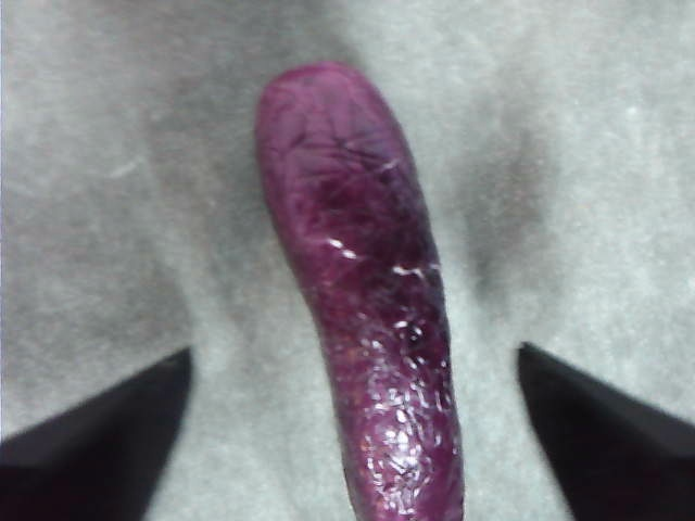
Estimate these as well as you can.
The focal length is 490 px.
In the end effector frame, the vertical misalignment between the approach axis and the purple vegetable at pixel column 370, row 293 is 0.9 in up.
The z-distance from the camera to the purple vegetable at pixel column 370, row 293 is 4.6 in.
